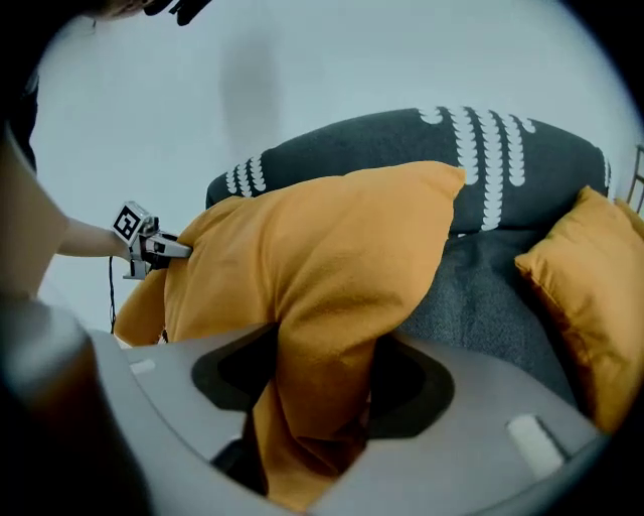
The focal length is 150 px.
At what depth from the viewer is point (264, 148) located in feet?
1.29

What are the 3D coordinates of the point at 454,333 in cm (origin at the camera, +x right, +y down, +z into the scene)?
(19.1, 11.7, 16.4)

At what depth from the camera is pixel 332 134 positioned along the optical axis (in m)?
0.29

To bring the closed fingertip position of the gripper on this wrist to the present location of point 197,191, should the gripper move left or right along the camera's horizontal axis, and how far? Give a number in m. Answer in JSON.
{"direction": "left", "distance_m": 0.612}

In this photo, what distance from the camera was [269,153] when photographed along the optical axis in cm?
36.4

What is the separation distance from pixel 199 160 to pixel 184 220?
0.54 meters

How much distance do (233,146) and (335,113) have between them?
1.153 feet

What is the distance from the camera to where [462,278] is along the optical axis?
22.0 cm

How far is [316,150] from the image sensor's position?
315 mm

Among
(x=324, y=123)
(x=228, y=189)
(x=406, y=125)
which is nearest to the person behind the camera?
(x=406, y=125)

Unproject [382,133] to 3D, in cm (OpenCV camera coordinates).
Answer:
(12.3, -24.4, 25.1)

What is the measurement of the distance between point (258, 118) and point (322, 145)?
23.3 centimetres

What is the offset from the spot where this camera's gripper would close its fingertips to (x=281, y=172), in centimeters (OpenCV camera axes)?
(-10.3, -26.6, 26.3)

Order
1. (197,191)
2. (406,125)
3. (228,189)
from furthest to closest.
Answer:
(197,191), (228,189), (406,125)

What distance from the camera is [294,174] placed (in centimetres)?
35.9

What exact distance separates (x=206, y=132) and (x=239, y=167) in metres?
0.22

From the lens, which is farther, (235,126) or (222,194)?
(222,194)

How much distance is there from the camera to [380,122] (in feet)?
0.81

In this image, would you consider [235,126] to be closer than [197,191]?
Yes

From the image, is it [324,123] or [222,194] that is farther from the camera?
[222,194]

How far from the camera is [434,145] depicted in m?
0.22

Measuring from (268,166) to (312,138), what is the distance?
145 mm

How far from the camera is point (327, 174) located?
1.085ft

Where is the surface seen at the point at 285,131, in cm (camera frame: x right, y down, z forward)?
(-10.3, -33.4, 34.6)

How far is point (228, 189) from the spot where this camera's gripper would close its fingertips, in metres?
0.56

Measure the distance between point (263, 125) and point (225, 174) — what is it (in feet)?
0.77
